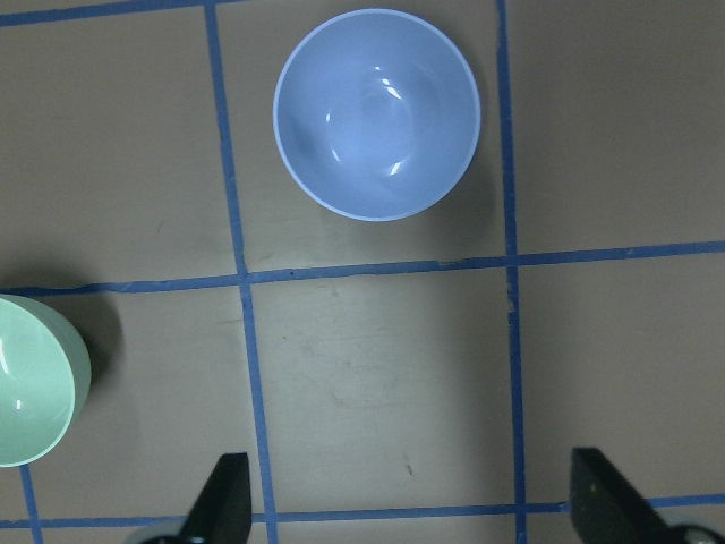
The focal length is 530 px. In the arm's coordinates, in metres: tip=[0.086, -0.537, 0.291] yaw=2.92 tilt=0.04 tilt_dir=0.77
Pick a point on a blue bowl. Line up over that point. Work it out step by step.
Blue bowl: pixel (376, 116)
Where the gripper would land: (390, 286)
Offset right in the image ≈ -0.009 m
Offset up in the image ≈ 0.146 m
Image right, in the arm's axes = (cos(yaw), sin(yaw)) = (cos(2.92), sin(2.92)) = (-0.976, 0.220)
Image up, in the arm's axes = (-sin(yaw), cos(yaw)) = (-0.220, -0.976)
Move = offset right · image right + offset up · image up = -0.009 · (-0.976, 0.220) + 0.146 · (-0.220, -0.976) = (-0.023, -0.144) m
New position = tip + move = (0.086, -0.537) + (-0.023, -0.144) = (0.063, -0.681) m
Length of the move = √((-0.023)² + (-0.144)²) = 0.146 m
Already lined up (within 0.02 m)? 0.146 ≥ 0.02, so no
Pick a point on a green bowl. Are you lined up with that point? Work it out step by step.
Green bowl: pixel (43, 354)
Where the gripper would land: (390, 286)
Offset right in the image ≈ -0.320 m
Offset up in the image ≈ -0.058 m
Image right, in the arm's axes = (cos(yaw), sin(yaw)) = (cos(2.92), sin(2.92)) = (-0.976, 0.220)
Image up, in the arm's axes = (-sin(yaw), cos(yaw)) = (-0.220, -0.976)
Move = offset right · image right + offset up · image up = -0.320 · (-0.976, 0.220) + (-0.058) · (-0.220, -0.976) = (0.325, -0.014) m
New position = tip + move = (0.086, -0.537) + (0.325, -0.014) = (0.411, -0.551) m
Length of the move = √(0.325² + (-0.014)²) = 0.325 m
Lined up (within 0.02 m)? 0.325 ≥ 0.02, so no
